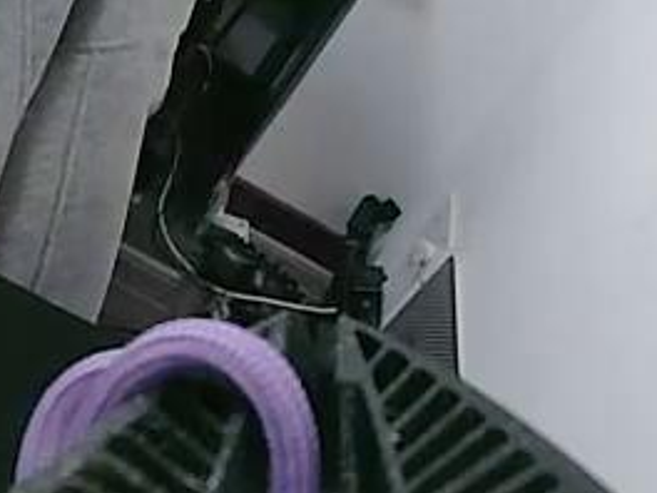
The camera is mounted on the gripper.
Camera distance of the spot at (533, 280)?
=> 1.27 m
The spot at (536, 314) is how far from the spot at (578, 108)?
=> 0.32 m
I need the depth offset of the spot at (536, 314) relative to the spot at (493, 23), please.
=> -0.52 m
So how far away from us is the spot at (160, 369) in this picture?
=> 0.12 m
